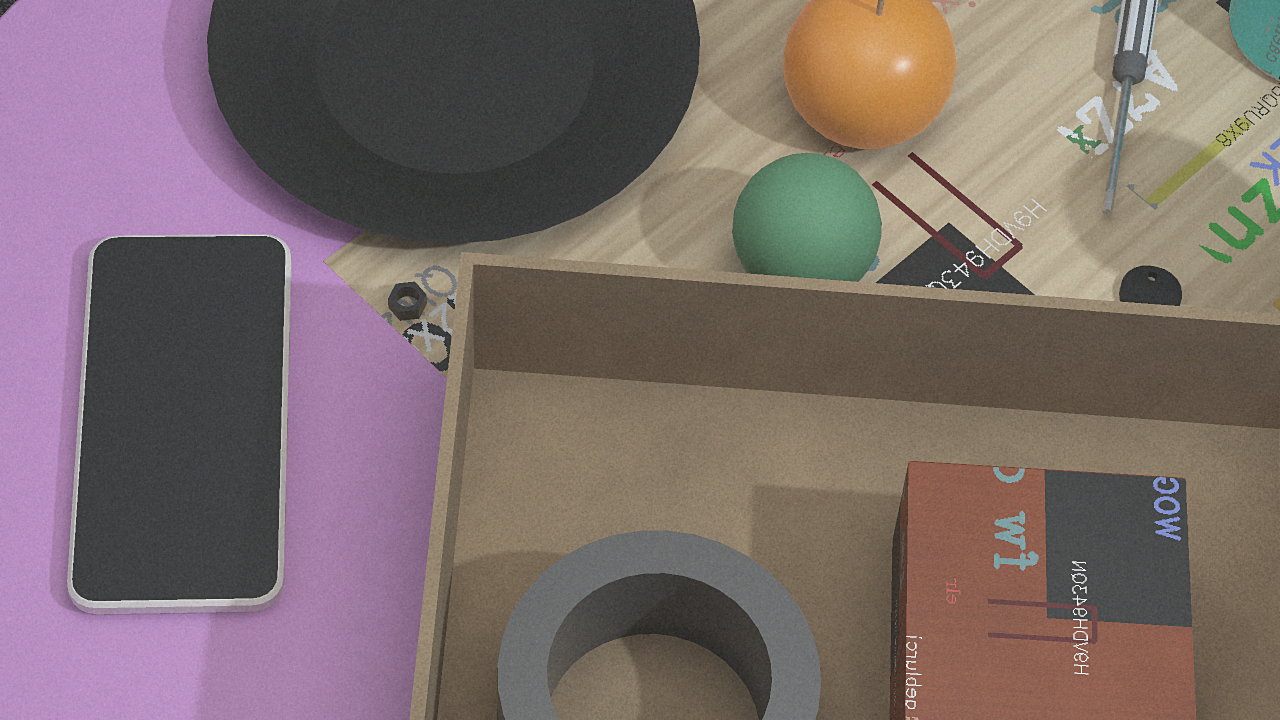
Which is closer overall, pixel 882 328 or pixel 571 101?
pixel 882 328

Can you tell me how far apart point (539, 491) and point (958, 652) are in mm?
178

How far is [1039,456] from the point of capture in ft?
3.54

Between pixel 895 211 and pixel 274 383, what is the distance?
10.00 inches

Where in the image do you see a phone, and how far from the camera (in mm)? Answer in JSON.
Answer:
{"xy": [182, 426], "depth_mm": 1062}

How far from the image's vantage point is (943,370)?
42.04 inches

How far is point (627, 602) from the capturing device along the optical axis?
1008 millimetres

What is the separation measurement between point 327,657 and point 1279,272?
1.318ft

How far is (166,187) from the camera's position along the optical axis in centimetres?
112.7

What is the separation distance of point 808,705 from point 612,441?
0.495 ft

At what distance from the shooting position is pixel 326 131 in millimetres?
1135

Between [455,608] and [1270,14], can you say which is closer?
[455,608]

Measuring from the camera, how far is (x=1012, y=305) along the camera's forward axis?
1027 mm

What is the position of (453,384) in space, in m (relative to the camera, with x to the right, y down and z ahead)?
(-0.065, 0.008, 0.999)

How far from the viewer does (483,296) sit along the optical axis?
3.423 ft

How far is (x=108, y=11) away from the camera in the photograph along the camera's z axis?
1170mm

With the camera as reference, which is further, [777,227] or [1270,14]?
[1270,14]

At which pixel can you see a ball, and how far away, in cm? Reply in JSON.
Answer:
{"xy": [807, 220], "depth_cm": 106.8}

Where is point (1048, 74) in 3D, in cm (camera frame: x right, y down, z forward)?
(16.6, -11.6, 117.5)
